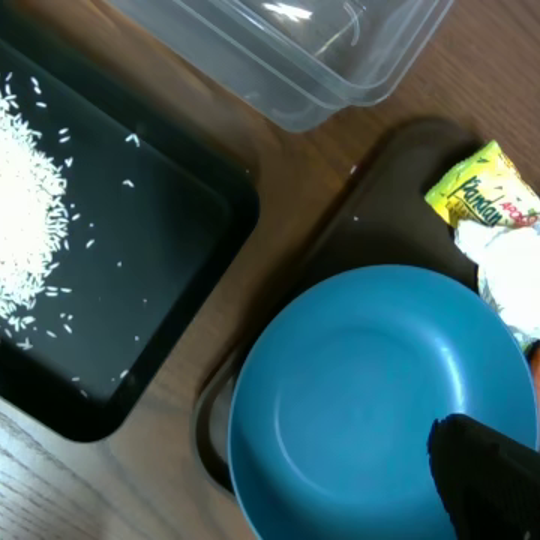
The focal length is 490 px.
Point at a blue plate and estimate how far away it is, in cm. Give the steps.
Location: (386, 353)
Edge pixels: (233, 402), (536, 402)
Size in pixels = 536 - 233 = 303 px
Actual size ≈ 19.4 cm
Distance from the camera = focal length · actual size / size in pixels = 490 · 19.4 / 303 = 31.4 cm
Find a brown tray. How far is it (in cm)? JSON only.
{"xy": [383, 230], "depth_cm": 34.6}
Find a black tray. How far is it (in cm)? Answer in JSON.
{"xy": [167, 227], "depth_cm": 32.5}
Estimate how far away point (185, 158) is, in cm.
32.6
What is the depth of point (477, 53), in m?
0.367
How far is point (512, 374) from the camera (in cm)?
31.4
